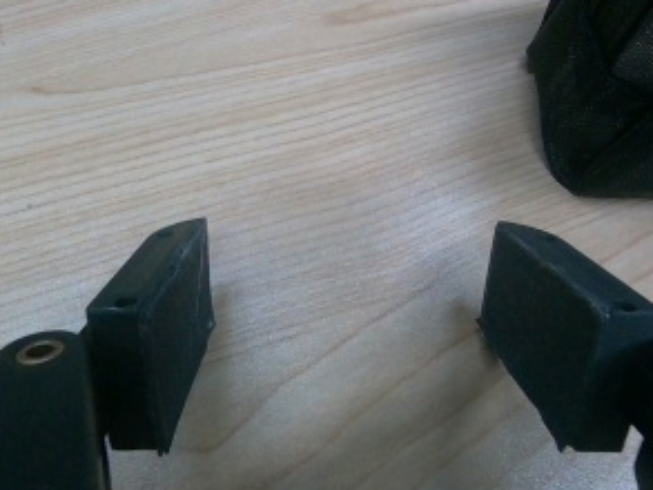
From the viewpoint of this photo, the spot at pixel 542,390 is 7.8 centimeters away.
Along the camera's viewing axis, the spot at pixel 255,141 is 13.1 centimeters out.
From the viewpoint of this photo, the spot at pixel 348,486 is 9.4 centimeters away.
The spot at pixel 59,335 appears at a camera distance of 6.2 centimeters.
